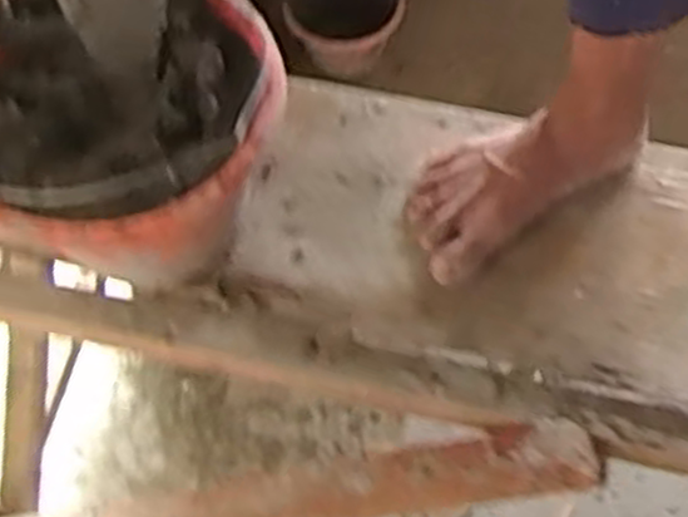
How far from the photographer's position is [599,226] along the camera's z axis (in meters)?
0.773

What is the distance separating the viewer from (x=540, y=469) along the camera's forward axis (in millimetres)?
702

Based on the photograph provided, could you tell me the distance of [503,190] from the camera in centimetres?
74.2

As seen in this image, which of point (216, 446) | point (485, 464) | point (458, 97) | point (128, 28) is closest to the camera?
point (128, 28)

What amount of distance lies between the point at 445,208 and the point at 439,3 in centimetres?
140.8

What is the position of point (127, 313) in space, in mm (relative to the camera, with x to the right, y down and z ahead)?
(-164, 41, 738)

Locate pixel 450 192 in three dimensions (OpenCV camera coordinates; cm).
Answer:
(8.6, -5.3, 77.0)

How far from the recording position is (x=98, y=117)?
0.693 meters

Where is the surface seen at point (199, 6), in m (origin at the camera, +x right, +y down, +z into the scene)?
(-0.103, -0.180, 0.702)

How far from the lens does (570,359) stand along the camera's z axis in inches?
28.62

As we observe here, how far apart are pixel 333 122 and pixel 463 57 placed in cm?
128.6

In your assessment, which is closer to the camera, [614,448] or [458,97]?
[614,448]

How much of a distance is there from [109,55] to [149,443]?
1000mm

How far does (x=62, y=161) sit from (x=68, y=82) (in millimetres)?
61

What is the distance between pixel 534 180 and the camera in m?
0.745

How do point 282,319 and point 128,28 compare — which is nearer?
point 128,28

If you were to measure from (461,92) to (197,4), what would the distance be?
1394 millimetres

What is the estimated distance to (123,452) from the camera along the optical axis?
1.575 metres

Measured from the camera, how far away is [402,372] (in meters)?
0.734

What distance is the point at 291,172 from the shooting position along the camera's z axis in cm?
80.0

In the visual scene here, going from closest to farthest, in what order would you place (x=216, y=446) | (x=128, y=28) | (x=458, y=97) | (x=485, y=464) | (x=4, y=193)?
(x=4, y=193) < (x=128, y=28) < (x=485, y=464) < (x=216, y=446) < (x=458, y=97)

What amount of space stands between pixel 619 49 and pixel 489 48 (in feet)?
4.673

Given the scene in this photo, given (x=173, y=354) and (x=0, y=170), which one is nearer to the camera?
(x=0, y=170)
